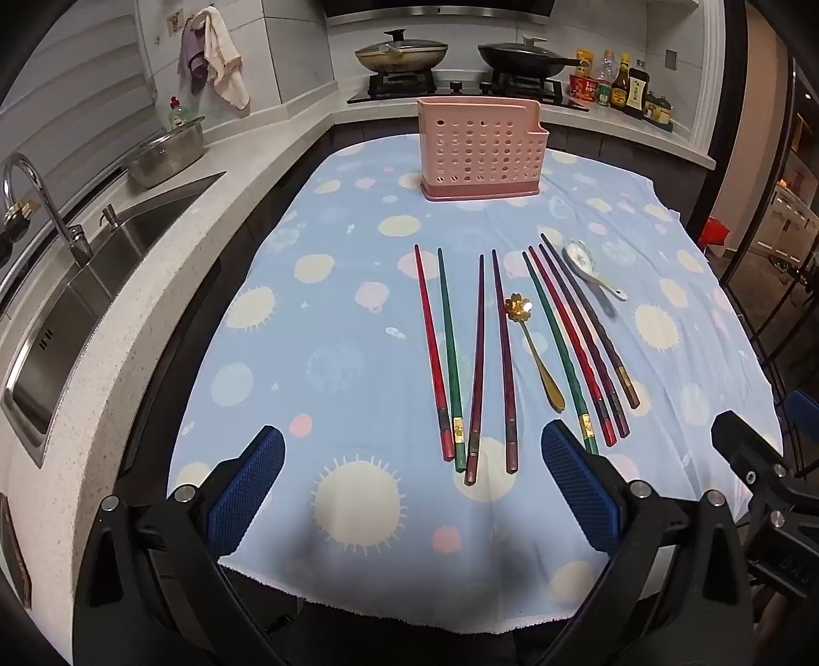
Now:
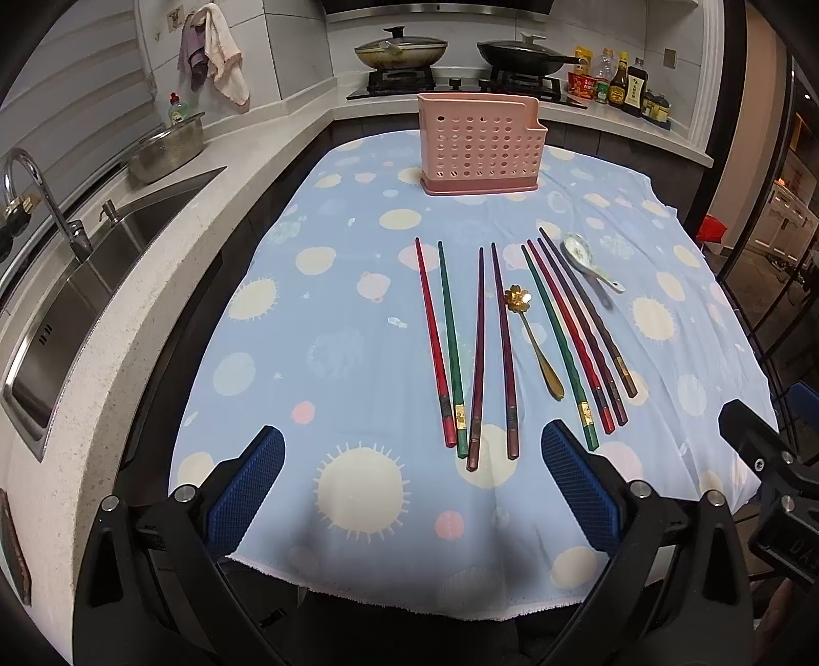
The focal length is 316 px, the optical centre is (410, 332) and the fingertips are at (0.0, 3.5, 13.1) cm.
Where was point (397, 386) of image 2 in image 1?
[394, 398]
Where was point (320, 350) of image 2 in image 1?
[319, 363]
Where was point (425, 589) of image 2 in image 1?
[421, 602]
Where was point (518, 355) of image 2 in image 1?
[518, 365]
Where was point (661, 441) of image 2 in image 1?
[663, 453]
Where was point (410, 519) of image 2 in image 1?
[407, 533]
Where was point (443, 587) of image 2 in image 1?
[439, 601]
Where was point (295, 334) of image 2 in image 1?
[293, 344]
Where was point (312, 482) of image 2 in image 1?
[309, 495]
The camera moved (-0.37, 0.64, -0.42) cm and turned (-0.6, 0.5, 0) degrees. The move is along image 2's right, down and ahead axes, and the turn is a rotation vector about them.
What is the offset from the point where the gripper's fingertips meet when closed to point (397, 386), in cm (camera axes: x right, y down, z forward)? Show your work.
Match in image 1: (394, 398)
Lens distortion: small
Corrected for the turn = (394, 398) rotated by (0.6, -0.5, 0) degrees = (391, 395)
Parallax in y = 395 - 386 = 9 px, too small to triangulate
Depth: about 24.6 cm
Right of the camera = (x - centre x) * depth / focal length = (397 - 410) * 24.6 / 316 = -1.0 cm
Down from the camera = (y - centre y) * depth / focal length = (386 - 332) * 24.6 / 316 = 4.2 cm
From the fingertips = (right, down, depth) - fingertips = (-1.0, 4.2, 24.6) - (0.0, 3.5, 13.1) = (-1.0, 0.7, 11.5) cm
If I closed now, would that point be between the fingertips? no
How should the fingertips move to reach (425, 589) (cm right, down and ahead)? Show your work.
Match in image 1: (421, 602)
Lens distortion: too large to triangulate
Depth: about 15.2 cm
Right of the camera: about 1.0 cm
Down from the camera: about 16.4 cm
From the fingertips = (right, down, depth) - fingertips = (1.0, 16.4, 15.2) - (0.0, 3.5, 13.1) = (1.0, 12.9, 2.1) cm
If I closed now, would that point be between the fingertips? no
